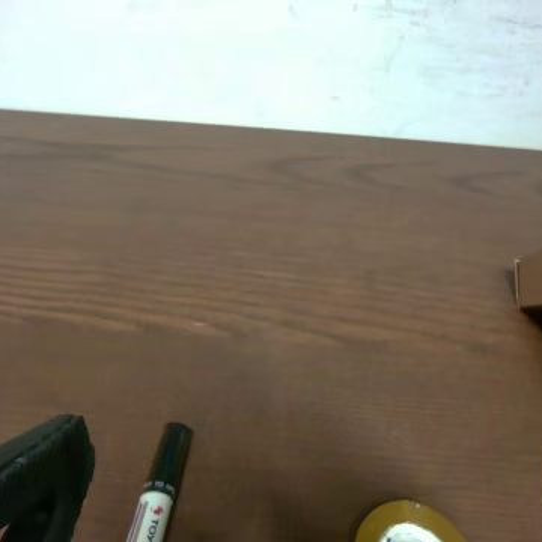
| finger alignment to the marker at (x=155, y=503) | 7 cm to the left; 12 cm down |
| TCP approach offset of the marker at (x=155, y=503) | 8 cm |
